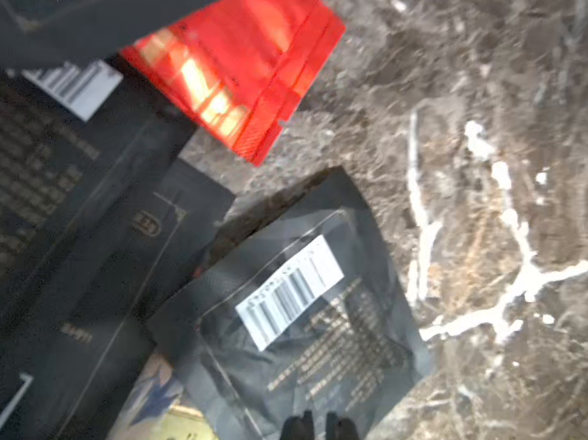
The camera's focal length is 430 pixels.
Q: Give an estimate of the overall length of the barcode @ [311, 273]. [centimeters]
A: About 3.5 centimeters.
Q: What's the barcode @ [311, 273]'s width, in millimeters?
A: About 16 millimeters.
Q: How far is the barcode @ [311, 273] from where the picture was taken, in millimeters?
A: About 141 millimeters.
